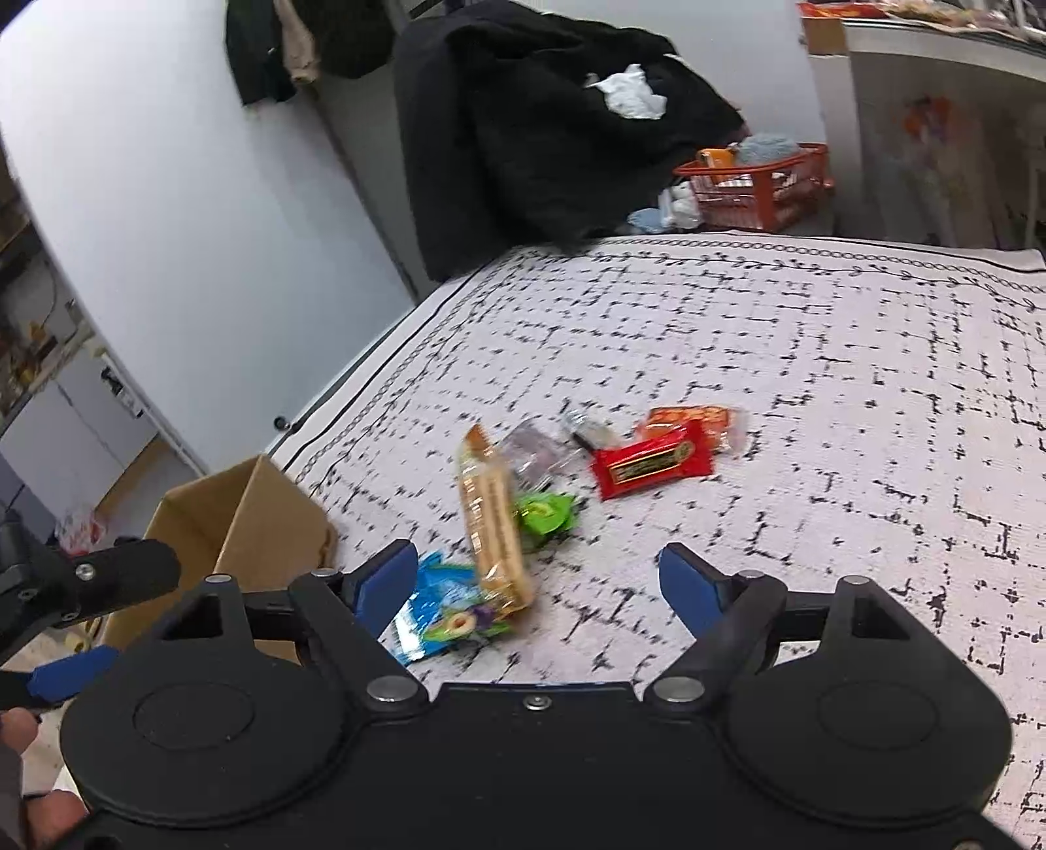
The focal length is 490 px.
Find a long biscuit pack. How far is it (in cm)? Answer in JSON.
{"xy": [494, 524], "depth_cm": 24.0}
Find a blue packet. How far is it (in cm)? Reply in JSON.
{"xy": [435, 615], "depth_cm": 25.3}
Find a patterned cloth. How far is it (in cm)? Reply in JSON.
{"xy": [818, 367], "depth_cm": 28.6}
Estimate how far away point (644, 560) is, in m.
0.245
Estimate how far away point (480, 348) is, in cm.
46.6
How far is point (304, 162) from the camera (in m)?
1.220
